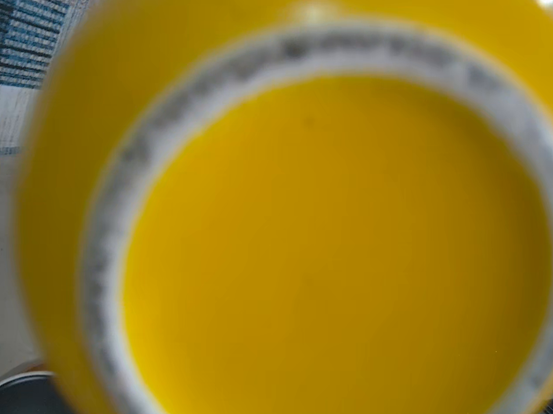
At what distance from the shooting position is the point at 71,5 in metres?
0.50

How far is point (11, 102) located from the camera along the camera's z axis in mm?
522

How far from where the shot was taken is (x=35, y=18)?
1.550 feet

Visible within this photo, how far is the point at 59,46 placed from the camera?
526mm

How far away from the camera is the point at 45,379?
10.00 inches
